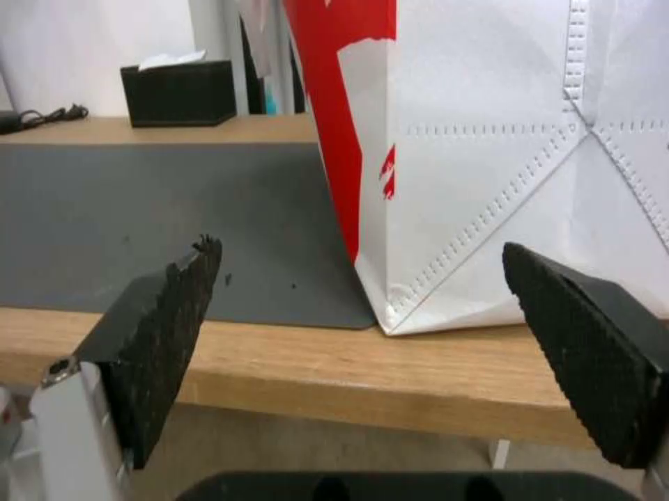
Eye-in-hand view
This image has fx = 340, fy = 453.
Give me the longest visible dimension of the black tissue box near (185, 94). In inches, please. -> around 9 in
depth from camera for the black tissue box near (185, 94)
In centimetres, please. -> Approximately 71 cm.
